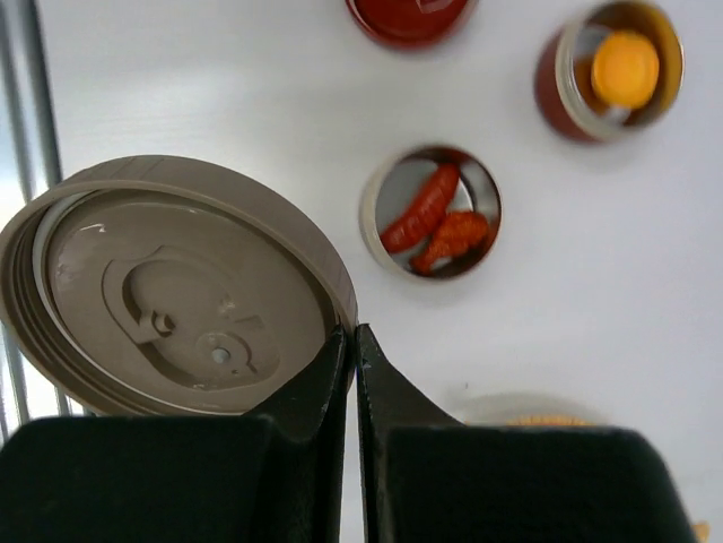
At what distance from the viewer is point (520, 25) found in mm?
403

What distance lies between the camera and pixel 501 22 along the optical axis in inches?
15.73

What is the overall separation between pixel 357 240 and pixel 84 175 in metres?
0.283

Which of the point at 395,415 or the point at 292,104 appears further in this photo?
the point at 292,104

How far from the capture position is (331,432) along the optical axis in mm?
68

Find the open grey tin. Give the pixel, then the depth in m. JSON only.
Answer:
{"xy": [366, 215], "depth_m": 0.346}

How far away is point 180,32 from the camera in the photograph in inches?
13.89

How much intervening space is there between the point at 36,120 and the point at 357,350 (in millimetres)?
361

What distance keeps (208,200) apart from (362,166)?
0.288 meters

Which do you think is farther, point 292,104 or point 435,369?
point 435,369

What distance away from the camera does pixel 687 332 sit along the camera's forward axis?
464 millimetres

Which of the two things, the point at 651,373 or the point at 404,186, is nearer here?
the point at 404,186

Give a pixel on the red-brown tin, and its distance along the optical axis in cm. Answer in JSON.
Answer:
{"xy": [549, 85], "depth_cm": 38.4}

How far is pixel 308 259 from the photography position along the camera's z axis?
12.4cm

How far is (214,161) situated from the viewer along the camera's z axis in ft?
1.202

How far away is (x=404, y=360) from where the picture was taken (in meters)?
0.411

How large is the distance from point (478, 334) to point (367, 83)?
25.0 centimetres

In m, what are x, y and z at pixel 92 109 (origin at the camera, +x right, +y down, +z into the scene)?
(-0.213, -0.131, 0.346)

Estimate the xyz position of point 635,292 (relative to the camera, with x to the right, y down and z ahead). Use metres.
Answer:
(0.280, 0.017, 0.448)
